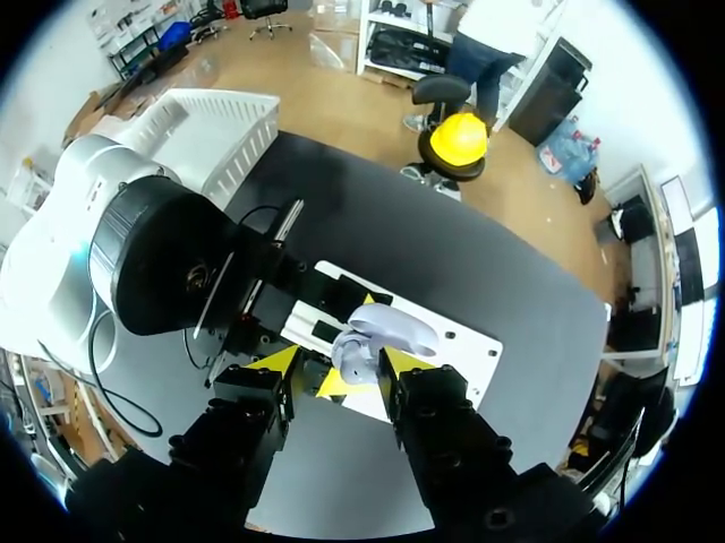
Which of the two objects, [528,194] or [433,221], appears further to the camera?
[528,194]

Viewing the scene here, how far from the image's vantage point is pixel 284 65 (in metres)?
1.483

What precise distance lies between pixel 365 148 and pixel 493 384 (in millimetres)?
1309

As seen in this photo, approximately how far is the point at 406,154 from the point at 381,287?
3.983 ft

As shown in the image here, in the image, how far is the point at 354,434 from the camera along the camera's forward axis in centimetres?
25.9

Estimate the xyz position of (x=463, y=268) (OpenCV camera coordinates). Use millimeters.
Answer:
(167, 7, 322)

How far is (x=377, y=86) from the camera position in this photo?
143.1 centimetres

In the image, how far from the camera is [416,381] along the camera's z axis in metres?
0.077

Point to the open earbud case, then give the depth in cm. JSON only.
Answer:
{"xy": [368, 333], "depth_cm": 11.1}

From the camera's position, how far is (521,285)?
0.320 m

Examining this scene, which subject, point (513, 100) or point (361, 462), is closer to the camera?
point (361, 462)

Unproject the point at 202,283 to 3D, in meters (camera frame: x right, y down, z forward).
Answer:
(-0.071, 0.010, 0.101)

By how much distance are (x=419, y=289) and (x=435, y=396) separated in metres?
0.251

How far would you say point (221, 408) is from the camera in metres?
0.063

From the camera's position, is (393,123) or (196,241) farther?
(393,123)

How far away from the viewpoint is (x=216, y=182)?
0.912ft

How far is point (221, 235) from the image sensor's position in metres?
0.107

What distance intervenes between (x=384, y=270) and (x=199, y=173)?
1.166 ft
